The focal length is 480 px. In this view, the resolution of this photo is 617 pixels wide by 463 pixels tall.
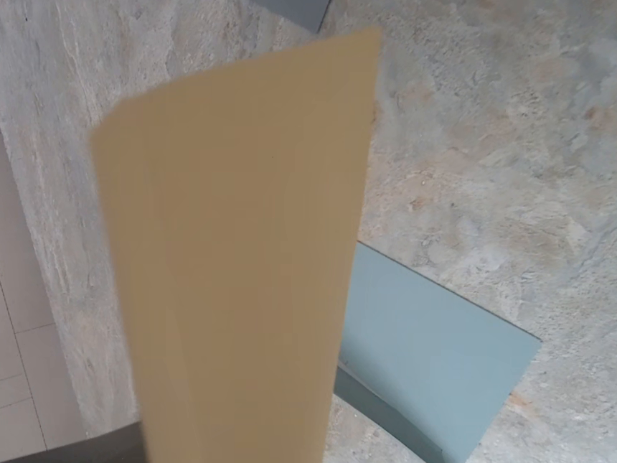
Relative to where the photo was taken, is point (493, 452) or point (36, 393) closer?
point (493, 452)

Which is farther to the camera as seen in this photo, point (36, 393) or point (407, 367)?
point (36, 393)

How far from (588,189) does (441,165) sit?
0.076 m

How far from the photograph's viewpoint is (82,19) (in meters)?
0.530

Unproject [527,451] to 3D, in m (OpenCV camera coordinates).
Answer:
(0.131, 0.127, 0.311)

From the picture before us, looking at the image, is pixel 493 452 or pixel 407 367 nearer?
pixel 493 452

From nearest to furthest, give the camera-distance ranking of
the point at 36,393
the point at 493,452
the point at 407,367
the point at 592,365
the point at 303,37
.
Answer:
the point at 592,365 → the point at 493,452 → the point at 407,367 → the point at 303,37 → the point at 36,393

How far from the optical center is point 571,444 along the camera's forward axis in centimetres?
29.8

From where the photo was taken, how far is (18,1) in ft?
2.002

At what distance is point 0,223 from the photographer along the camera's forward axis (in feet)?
2.279

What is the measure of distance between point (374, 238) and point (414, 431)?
0.131m

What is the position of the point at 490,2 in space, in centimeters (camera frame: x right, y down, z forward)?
(9.3, -11.2, 30.7)

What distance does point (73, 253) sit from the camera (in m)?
0.609

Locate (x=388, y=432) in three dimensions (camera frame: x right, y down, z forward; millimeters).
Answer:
(58, 142, 364)

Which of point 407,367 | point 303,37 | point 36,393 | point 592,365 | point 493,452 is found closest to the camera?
point 592,365

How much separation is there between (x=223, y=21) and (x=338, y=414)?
315 mm

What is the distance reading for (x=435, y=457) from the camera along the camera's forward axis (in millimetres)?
344

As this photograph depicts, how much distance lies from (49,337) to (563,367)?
693mm

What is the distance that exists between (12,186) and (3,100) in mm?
127

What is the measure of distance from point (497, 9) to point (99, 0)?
0.395m

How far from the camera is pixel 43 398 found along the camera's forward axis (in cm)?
66.3

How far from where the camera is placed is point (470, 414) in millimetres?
329

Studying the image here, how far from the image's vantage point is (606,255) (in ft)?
0.932
